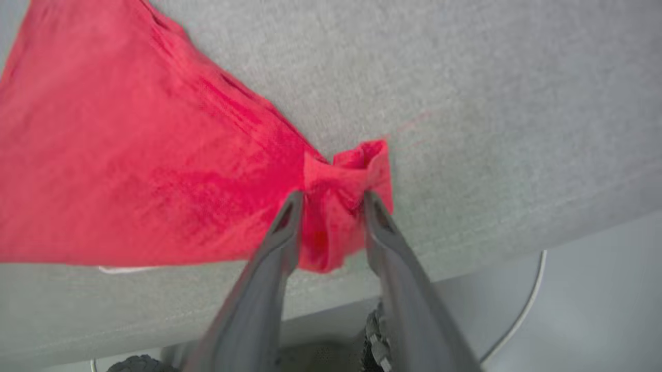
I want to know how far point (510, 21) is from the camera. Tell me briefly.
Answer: Roughly 112 millimetres.
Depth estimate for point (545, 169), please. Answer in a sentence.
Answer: I'd say 117 millimetres.
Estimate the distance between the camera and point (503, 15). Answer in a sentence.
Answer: I'd estimate 113 millimetres.
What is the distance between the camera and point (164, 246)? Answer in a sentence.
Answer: The camera is 156 millimetres from point (164, 246).
